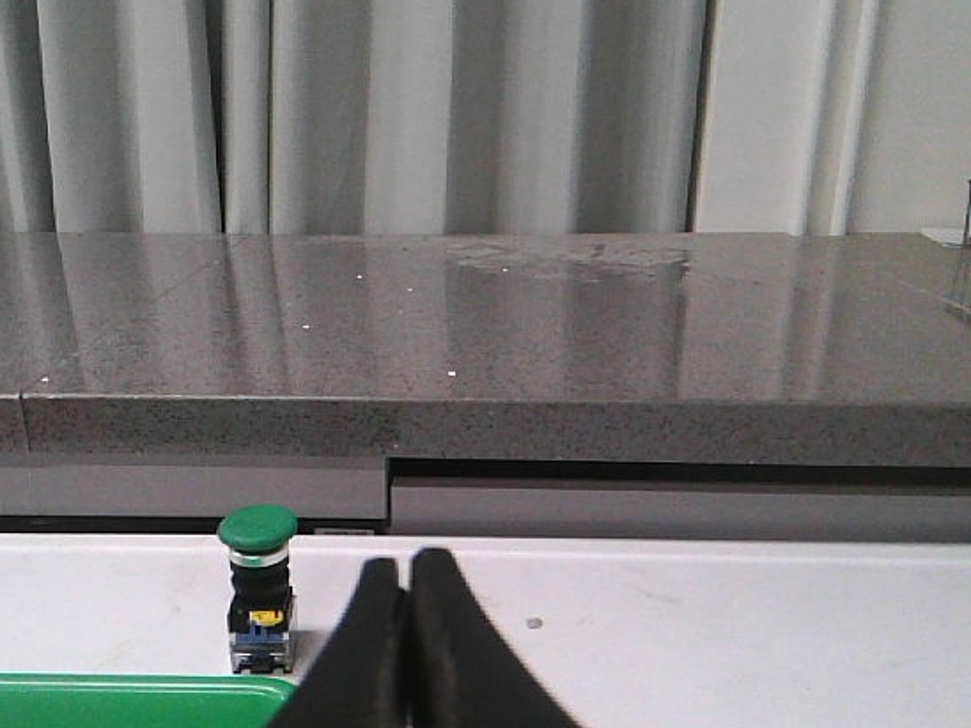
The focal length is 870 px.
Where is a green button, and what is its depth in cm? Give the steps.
Position in the image: (256, 526)
Edges: (218, 528), (295, 528)
Span in the image = 295 − 218 = 77 px
Physical span ≈ 3.7 cm
Depth = focal length × physical span / span in the image = 870 × 3.7 / 77 = 41.8 cm
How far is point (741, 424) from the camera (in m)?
0.52
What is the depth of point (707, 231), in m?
1.10
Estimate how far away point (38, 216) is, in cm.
114.7
